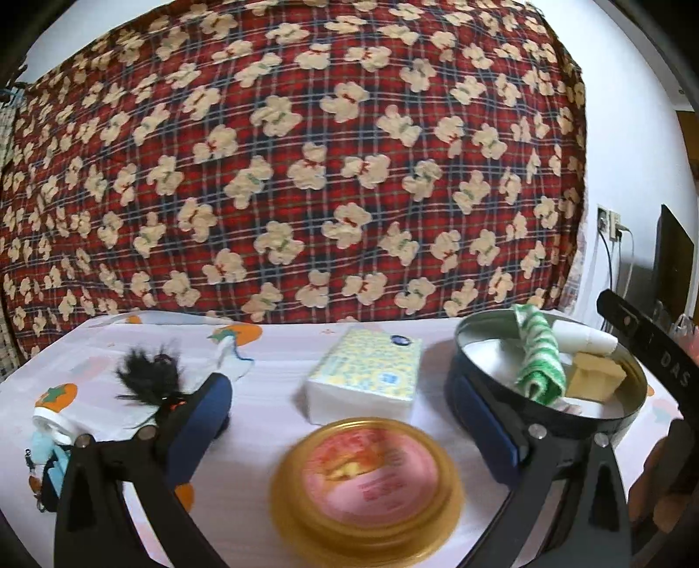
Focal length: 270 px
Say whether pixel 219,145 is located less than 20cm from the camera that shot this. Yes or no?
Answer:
No.
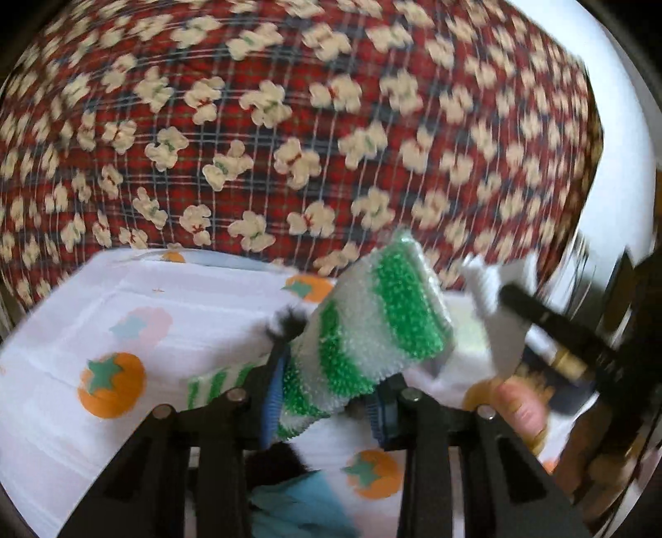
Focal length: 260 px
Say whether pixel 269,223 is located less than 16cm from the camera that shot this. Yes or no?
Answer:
No.
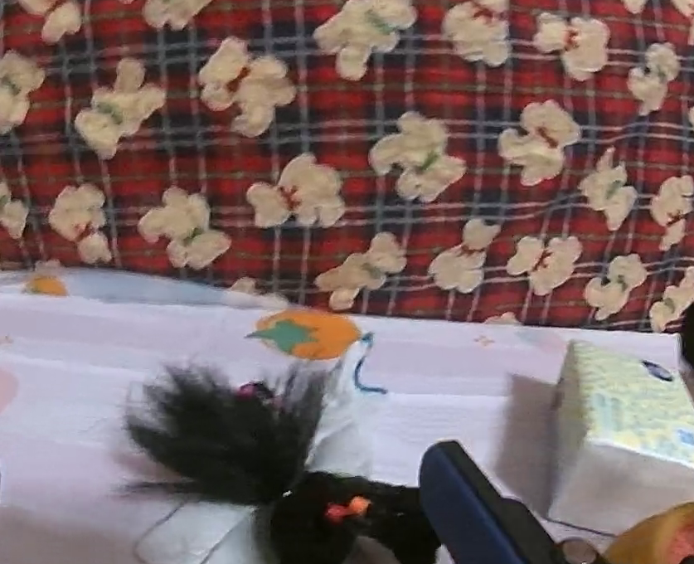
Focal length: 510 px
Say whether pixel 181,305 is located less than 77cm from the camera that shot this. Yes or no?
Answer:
Yes.
